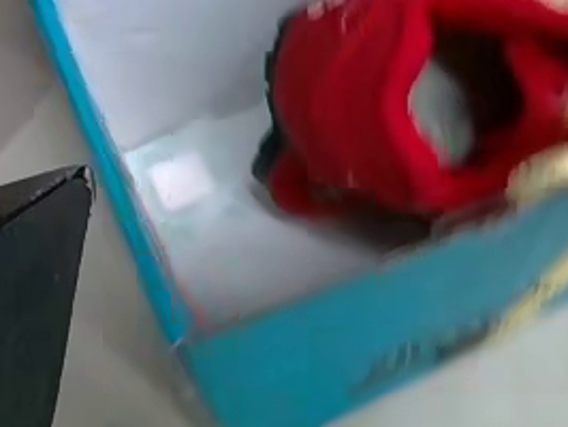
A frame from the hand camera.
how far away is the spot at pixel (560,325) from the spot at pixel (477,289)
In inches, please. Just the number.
1.6
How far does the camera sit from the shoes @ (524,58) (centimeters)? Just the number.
23.0
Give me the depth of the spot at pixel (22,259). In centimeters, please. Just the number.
8.1
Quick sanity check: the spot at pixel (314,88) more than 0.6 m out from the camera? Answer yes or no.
no
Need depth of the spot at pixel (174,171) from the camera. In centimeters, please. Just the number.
29.0
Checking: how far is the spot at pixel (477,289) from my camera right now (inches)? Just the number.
8.3
